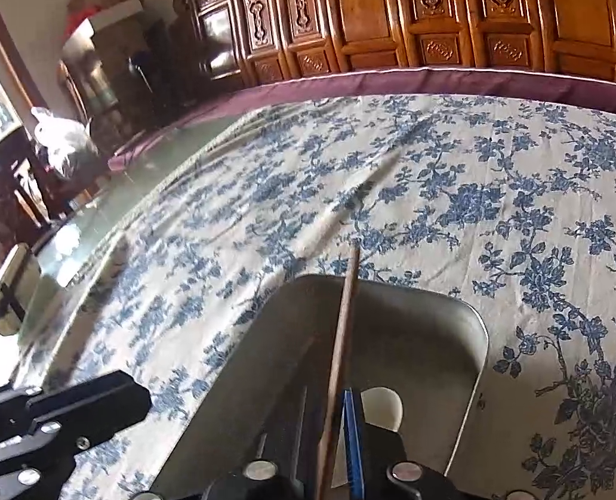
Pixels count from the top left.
Query: Quick one: the surface at x=262, y=157 nearer the lens than the surface at x=144, y=445?
A. Yes
B. No
Result: B. No
Query: Compute the depth of the surface at x=237, y=454 in camera coordinates.
A. 371mm
B. 187mm
Result: B. 187mm
Query: Quick one: depth of the surface at x=430, y=137?
A. 413mm
B. 189mm
Result: A. 413mm
Query: So is the surface at x=126, y=494 further from the camera than 360mm, would you say?
A. No
B. Yes
Result: A. No
Query: Roughly how far is the surface at x=144, y=445 from the surface at x=96, y=327 in the actual scene?
A. 40mm
B. 180mm
C. 109mm
D. 66mm
Result: B. 180mm
Query: Can you tell how far the surface at x=96, y=327 is from the camera?
A. 34mm
B. 349mm
C. 74mm
D. 161mm
Result: B. 349mm
